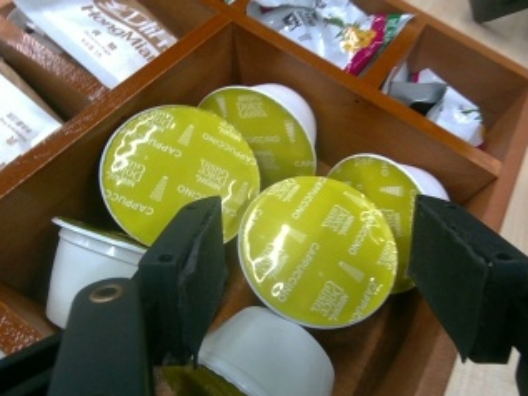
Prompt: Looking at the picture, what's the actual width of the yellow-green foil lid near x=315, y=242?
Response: about 2.0 in

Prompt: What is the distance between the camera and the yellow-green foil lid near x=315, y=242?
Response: about 4.5 in

